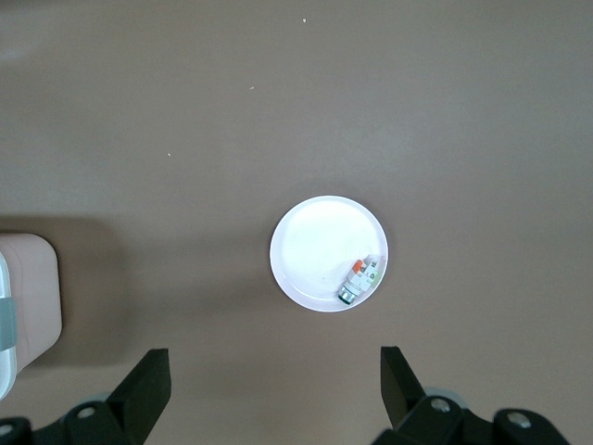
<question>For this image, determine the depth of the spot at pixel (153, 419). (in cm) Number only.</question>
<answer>13.0</answer>
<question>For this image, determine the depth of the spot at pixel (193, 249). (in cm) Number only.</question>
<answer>58.3</answer>
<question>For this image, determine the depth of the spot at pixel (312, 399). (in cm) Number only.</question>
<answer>60.3</answer>
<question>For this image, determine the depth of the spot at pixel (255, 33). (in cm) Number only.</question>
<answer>54.6</answer>
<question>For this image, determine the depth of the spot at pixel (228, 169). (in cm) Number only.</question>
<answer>56.8</answer>
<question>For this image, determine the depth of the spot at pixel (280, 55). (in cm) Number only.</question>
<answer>54.8</answer>
